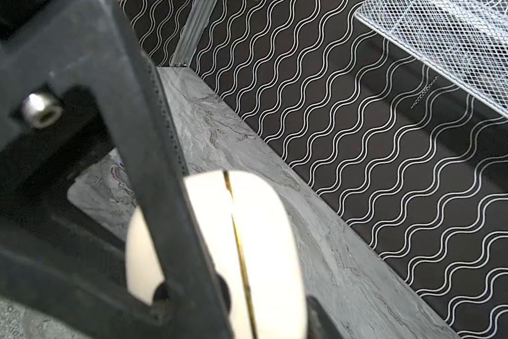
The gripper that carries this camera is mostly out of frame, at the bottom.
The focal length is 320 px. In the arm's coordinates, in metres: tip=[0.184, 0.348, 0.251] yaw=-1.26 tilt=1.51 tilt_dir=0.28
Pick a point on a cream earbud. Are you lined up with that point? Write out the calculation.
Cream earbud: pixel (233, 190)
Going straight down, the gripper lands at: (223, 318)
Error right in the picture ≈ -0.015 m (as if seen from straight overhead; perspective puts the point's pixel right of the landing spot)
Error up in the picture ≈ 0.008 m
Picture right, in the arm's axes = (cos(yaw), sin(yaw)) = (cos(-1.26), sin(-1.26)) = (0.306, -0.952)
Picture up, in the arm's axes = (-sin(yaw), cos(yaw)) = (0.952, 0.306)
Move = error right × picture right + error up × picture up = -0.015 × (0.306, -0.952) + 0.008 × (0.952, 0.306) = (0.003, 0.017) m
New position = tip + move = (0.184, 0.348) + (0.003, 0.017) = (0.187, 0.365) m
Length of the move = √(0.003² + 0.017²) = 0.017 m
Lined up (within 0.02 m)? 0.017 < 0.02, so yes
